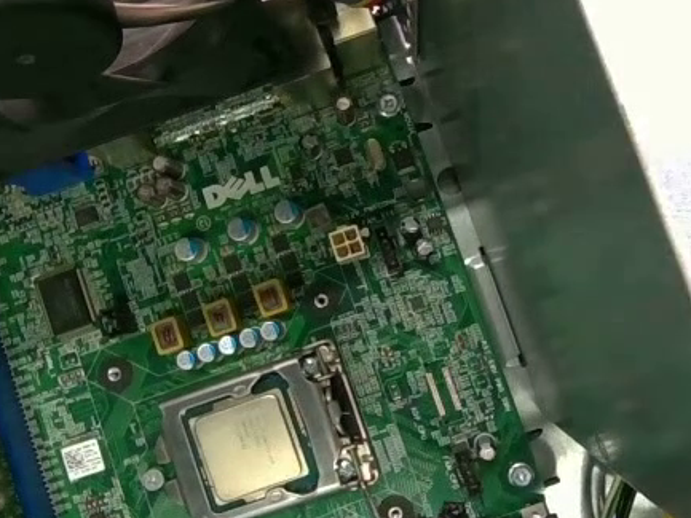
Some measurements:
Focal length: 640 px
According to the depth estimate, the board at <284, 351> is 21.4 cm from the camera.
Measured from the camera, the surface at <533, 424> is 21.3 cm away.
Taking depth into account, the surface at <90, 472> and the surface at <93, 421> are 1.7 cm apart.
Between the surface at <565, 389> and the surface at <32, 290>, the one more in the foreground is the surface at <565, 389>.
